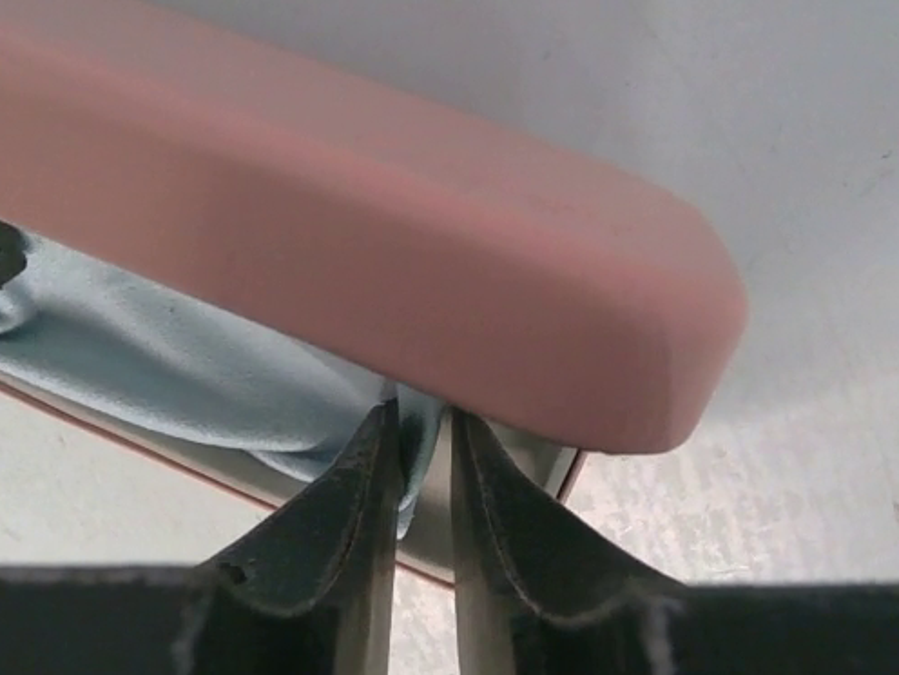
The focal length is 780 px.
Check whether the end effector's approach axis comes within 2 inches of the light blue cloth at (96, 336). Format: JSON Answer: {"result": false}
What's the distance from my viewpoint to the light blue cloth? Measure in inches. Format: JSON Answer: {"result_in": 6.4}
